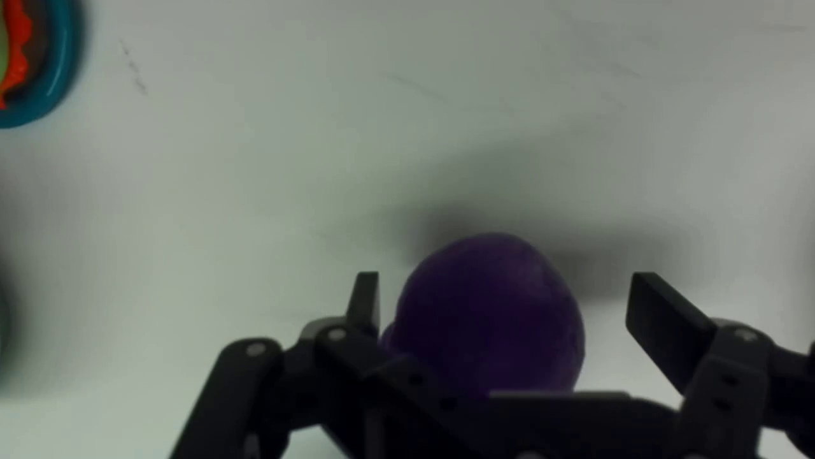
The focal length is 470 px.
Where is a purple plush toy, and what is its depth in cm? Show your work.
Position in the image: (491, 313)
Opposite edges: (411, 274), (583, 360)
Size in pixels = √((583 − 411)² + (360 − 274)²) = 192 px
Actual size ≈ 6.1 cm
Depth = focal length × actual size ÷ size in pixels = 470 × 6.1 ÷ 192 = 14.9 cm
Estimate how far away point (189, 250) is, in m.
0.214
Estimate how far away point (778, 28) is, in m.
0.150
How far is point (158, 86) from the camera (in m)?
0.200
